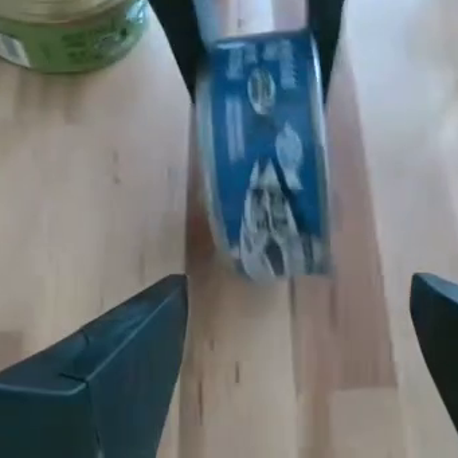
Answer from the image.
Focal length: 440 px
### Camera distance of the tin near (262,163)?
12.0 centimetres.

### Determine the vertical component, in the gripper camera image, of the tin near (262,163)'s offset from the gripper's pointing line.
Up by 2.7 centimetres.

